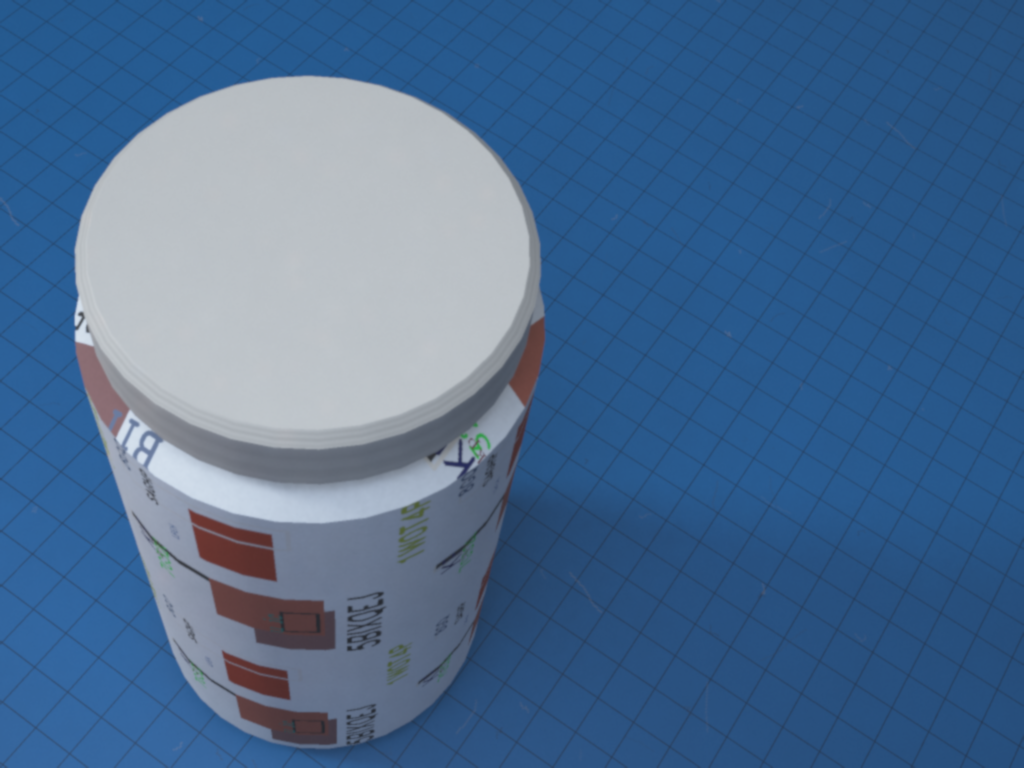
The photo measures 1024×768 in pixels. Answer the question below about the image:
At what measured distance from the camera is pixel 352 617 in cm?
23.3

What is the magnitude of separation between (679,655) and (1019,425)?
0.419ft

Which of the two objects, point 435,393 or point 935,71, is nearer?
point 435,393

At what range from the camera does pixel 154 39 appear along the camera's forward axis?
1.367 feet

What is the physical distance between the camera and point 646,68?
434 mm

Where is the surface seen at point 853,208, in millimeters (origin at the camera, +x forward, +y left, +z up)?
(413, -108, 55)

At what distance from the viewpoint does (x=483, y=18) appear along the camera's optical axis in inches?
17.23

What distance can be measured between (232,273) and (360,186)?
0.025 meters

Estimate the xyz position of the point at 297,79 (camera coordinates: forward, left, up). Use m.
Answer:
(0.215, 0.035, 0.050)

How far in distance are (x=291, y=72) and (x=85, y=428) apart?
139 millimetres

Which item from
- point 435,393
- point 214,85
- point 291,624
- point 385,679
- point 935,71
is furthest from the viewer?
point 935,71

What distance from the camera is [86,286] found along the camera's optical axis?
0.625 ft

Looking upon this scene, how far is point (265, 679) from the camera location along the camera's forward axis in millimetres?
262

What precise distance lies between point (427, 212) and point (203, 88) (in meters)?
0.231

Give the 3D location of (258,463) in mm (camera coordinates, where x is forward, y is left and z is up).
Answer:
(187, 36, -11)

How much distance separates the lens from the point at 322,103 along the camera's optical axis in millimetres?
213

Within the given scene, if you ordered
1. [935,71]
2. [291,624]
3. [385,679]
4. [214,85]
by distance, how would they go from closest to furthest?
1. [291,624]
2. [385,679]
3. [214,85]
4. [935,71]

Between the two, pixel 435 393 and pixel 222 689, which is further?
pixel 222 689

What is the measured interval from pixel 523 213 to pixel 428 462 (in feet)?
0.137

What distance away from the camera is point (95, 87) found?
404 mm

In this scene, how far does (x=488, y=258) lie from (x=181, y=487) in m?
0.058

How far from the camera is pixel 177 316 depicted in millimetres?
189
